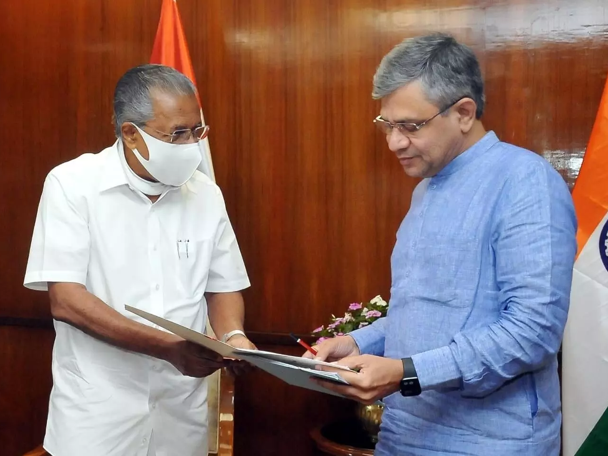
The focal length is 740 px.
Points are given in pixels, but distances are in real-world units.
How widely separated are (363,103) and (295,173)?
0.43 meters

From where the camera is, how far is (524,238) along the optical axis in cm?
142

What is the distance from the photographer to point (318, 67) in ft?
10.6

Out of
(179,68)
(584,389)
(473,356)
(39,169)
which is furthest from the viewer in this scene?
(39,169)

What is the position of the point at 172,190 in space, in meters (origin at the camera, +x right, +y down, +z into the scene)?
(-0.39, -0.11, 2.23)

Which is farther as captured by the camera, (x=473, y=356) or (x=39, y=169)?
(x=39, y=169)

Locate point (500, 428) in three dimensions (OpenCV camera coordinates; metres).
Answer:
(0.39, 0.40, 1.47)

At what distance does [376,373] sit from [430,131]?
20.8 inches

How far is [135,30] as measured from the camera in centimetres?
354

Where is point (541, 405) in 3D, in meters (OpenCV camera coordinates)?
(0.48, 0.36, 1.50)

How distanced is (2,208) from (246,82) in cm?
145

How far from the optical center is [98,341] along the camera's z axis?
81.3 inches

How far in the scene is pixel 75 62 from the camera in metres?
3.65

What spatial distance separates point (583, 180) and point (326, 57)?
124 cm

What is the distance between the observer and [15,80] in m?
3.77

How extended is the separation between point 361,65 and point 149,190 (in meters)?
1.36

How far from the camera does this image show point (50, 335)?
12.3ft

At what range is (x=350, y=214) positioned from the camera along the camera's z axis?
3.21 m

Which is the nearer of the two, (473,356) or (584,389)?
(473,356)

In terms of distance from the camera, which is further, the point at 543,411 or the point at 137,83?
the point at 137,83

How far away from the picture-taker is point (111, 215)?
6.89ft

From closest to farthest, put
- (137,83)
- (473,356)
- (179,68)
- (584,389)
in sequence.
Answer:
(473,356) → (137,83) → (584,389) → (179,68)

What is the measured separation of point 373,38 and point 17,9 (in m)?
1.86
